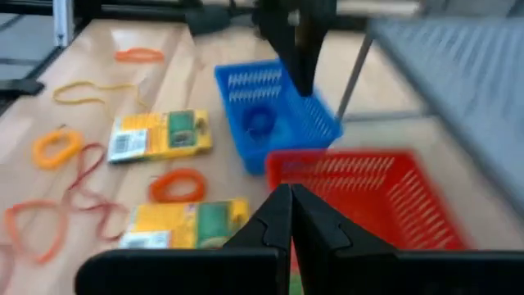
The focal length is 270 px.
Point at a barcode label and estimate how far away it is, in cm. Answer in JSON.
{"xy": [128, 146], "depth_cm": 30.7}
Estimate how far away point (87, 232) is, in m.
0.25
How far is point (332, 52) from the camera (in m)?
0.50
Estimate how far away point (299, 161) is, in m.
0.26
